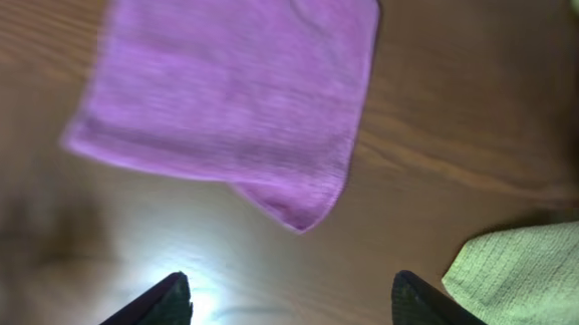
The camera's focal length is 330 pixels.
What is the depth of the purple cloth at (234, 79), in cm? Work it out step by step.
True size ~ 30.1 cm
Opposite edges: (105, 34), (357, 122)
Size in the image = sqrt((357 - 105)**2 + (122 - 34)**2) = 267 px
Depth = focal length * true size / size in the image = 330 * 30.1 / 267 = 37.2 cm
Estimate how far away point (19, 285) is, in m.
0.370
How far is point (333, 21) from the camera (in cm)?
34.9
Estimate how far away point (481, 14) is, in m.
0.347
